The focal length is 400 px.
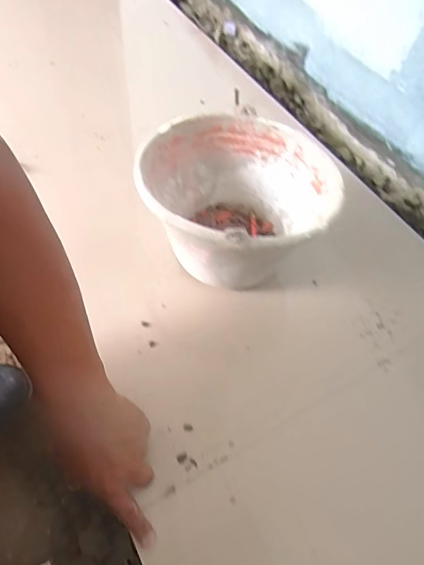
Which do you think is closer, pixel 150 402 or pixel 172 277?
pixel 150 402

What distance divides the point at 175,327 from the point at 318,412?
0.216 metres

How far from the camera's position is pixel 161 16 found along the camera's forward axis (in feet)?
3.445

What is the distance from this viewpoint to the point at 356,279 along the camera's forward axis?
614mm

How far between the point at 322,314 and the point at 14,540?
0.463 metres

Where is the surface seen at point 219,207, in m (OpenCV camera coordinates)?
(0.012, -0.123, 0.651)

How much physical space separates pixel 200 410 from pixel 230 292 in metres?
0.172

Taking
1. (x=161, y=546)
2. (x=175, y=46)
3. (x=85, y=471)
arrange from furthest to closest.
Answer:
(x=175, y=46)
(x=161, y=546)
(x=85, y=471)

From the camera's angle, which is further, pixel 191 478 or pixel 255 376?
pixel 255 376

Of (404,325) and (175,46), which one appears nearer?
(404,325)

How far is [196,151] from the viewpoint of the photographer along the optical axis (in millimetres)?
598

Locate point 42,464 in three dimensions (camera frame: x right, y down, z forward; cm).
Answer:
(-20.4, 22.0, 47.7)

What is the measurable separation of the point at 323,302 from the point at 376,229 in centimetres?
19.8

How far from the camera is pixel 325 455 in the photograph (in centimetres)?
47.4

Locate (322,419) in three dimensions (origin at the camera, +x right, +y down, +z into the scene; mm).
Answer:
(137, 170, 490)

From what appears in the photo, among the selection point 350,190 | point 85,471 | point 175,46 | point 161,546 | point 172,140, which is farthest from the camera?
point 175,46

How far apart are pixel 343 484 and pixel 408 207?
547 millimetres

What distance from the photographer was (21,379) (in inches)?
19.62

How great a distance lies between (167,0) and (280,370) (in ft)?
3.528

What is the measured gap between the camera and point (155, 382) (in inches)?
19.65

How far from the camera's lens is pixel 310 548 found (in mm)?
420

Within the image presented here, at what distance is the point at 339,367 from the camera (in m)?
0.525

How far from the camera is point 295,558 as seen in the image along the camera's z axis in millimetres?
416
